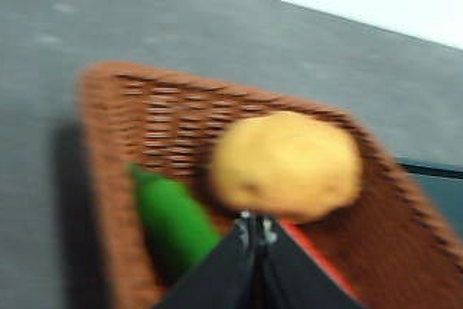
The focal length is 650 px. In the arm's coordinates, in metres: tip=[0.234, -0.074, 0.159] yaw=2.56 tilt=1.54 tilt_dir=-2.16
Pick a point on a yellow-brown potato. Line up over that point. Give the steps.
Yellow-brown potato: pixel (286, 166)
Spot straight below the gripper: below the picture
Gap right in the picture ~ 0.047 m
Gap up in the picture ~ 0.210 m
Picture right, in the arm's axes = (cos(yaw), sin(yaw)) = (cos(2.56), sin(2.56)) = (-0.836, 0.549)
Picture up, in the arm's axes = (-sin(yaw), cos(yaw)) = (-0.549, -0.836)
Move = gap right * picture right + gap up * picture up = 0.047 * (-0.836, 0.549) + 0.210 * (-0.549, -0.836) = (-0.155, -0.150) m
Goal = tip + move = (0.234, -0.074) + (-0.155, -0.150) = (0.079, -0.224) m
Distance to move = sqrt((-0.155)**2 + (-0.150)**2) = 0.216 m
Lined up before the move (within 0.02 m)? 0.216 >= 0.02, so no
